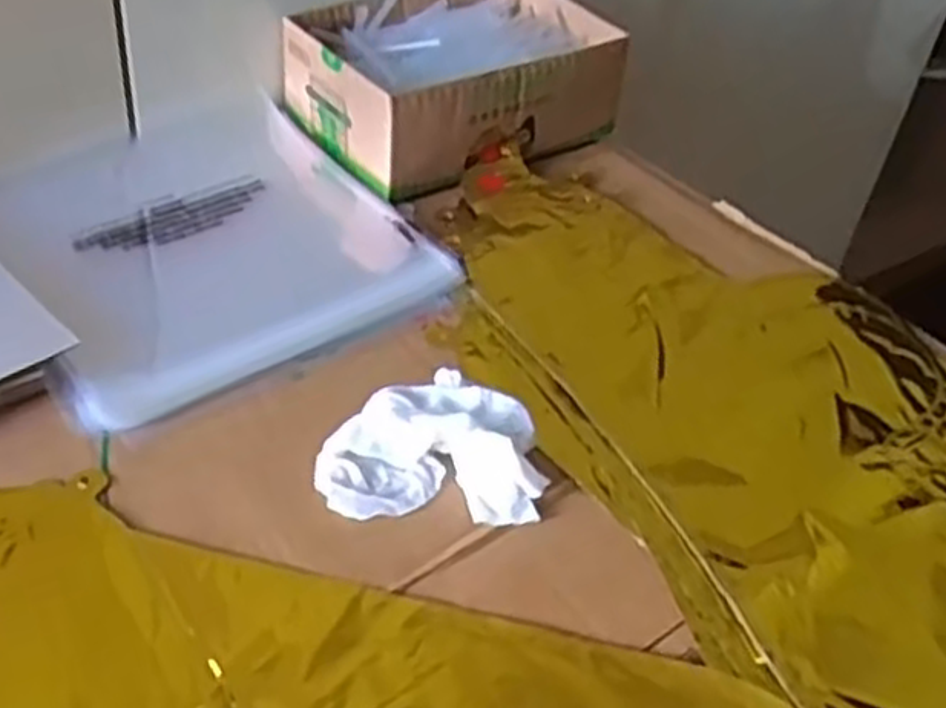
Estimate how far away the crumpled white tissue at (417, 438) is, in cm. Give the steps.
Endpoints: (313, 471), (549, 482)
Actual span ≈ 10.5 cm
Span in the image = sqrt((549 - 313)^2 + (482 - 471)^2) = 236 px
Focal length ≈ 1050 px
Depth = focal length * actual span / span in the image = 1050 * 10.5 / 236 = 46.7 cm
